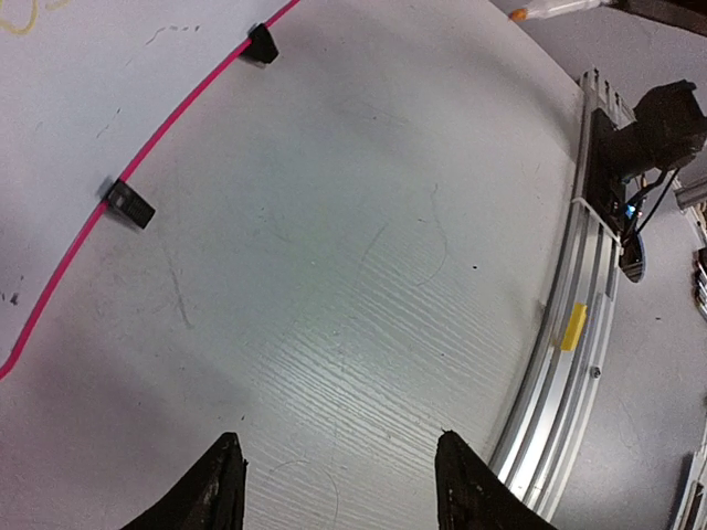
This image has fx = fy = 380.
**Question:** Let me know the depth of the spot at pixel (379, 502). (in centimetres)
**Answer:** The spot at pixel (379, 502) sits about 20.9 centimetres away.

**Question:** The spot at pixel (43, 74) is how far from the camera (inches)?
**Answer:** I'd say 4.4 inches.

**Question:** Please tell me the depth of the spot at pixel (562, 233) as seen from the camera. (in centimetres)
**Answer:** Estimated at 34.1 centimetres.

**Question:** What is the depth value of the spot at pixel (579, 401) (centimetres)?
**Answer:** I'd estimate 27.5 centimetres.

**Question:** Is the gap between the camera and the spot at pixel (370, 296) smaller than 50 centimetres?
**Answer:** yes

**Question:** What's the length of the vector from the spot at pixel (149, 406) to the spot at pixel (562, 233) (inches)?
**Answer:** About 15.2 inches apart.

